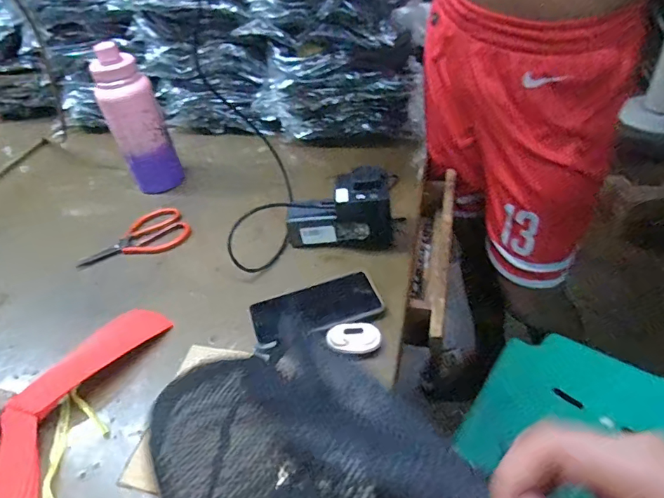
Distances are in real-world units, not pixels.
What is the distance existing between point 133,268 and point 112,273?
1.17 inches

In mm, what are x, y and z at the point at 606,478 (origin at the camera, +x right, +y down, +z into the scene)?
(94, 79, 156)

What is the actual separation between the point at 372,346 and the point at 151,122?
52.7 cm

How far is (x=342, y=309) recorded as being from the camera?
0.595 metres

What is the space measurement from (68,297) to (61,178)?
1.176 ft

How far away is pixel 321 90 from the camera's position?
2.619 ft

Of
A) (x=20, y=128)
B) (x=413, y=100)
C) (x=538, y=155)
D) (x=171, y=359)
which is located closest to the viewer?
(x=171, y=359)

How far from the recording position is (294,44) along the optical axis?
77.0 cm

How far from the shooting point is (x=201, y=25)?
820 mm

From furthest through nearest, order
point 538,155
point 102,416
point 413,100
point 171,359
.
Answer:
point 413,100, point 538,155, point 171,359, point 102,416

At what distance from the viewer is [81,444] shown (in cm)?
50.0

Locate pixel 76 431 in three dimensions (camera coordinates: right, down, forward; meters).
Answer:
(-0.285, 0.203, 0.510)

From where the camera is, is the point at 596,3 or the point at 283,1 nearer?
the point at 596,3

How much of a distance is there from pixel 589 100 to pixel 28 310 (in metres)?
0.812

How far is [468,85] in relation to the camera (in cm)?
67.8

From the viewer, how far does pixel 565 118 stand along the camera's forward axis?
2.066 ft

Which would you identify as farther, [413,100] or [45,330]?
[413,100]

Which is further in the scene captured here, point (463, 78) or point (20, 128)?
point (20, 128)

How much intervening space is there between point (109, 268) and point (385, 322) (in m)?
0.418

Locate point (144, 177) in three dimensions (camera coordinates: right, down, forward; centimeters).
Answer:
(-33.0, -12.7, 80.7)

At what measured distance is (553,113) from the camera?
2.067ft

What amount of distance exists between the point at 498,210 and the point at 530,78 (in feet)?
0.715

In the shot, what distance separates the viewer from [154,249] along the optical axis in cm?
71.3
